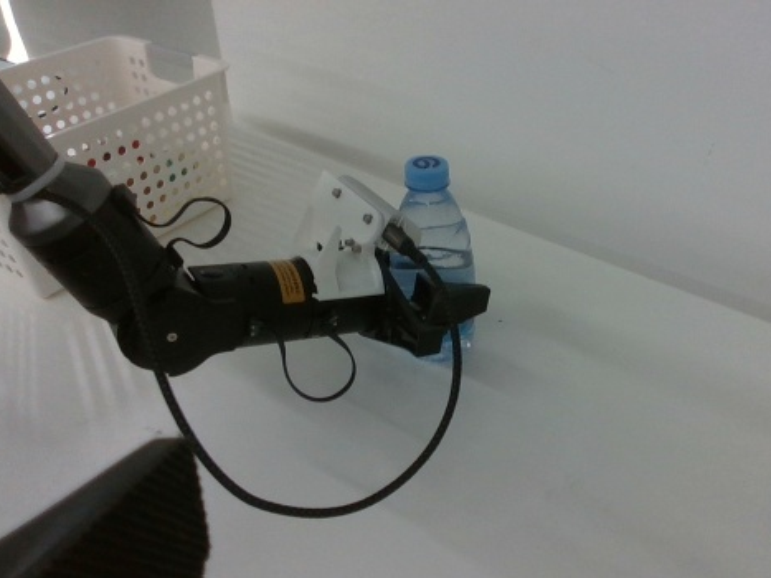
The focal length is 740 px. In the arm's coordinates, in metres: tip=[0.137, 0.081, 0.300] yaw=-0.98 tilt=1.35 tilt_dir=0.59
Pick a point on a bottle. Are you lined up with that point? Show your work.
Bottle: at (430, 208)
Spot straight below the gripper: below the picture
Error right in the picture ≈ -0.028 m
Error up in the picture ≈ 0.397 m
Picture right, in the arm's axes = (cos(yaw), sin(yaw)) = (cos(-0.98), sin(-0.98)) = (0.557, -0.830)
Picture up, in the arm's axes = (-sin(yaw), cos(yaw)) = (0.830, 0.557)
Move = error right × picture right + error up × picture up = -0.028 × (0.557, -0.830) + 0.397 × (0.830, 0.557) = (0.314, 0.244) m
Target = tip + move = (0.137, 0.081) + (0.314, 0.244) = (0.451, 0.325) m
Distance to move = √(0.314² + 0.244²) = 0.398 m
Lined up (within 0.02 m)? 0.398 ≥ 0.02, so no
